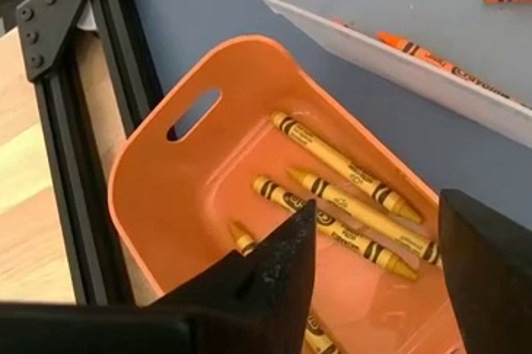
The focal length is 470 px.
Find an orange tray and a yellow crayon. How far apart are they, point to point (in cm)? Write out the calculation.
Orange tray: pixel (182, 178), depth: about 24.0 cm
Yellow crayon: pixel (286, 124), depth: about 24.5 cm
Gap across the image: about 5.9 cm
Depth gap = 24.5 - 24.0 = 0.5 cm
Straight-line distance = sqrt(gap across the image^2 + depth gap^2) = sqrt(5.9^2 + 0.5^2) = 5.9 cm
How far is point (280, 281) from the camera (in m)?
0.063
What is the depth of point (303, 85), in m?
0.217
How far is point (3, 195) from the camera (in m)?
0.313
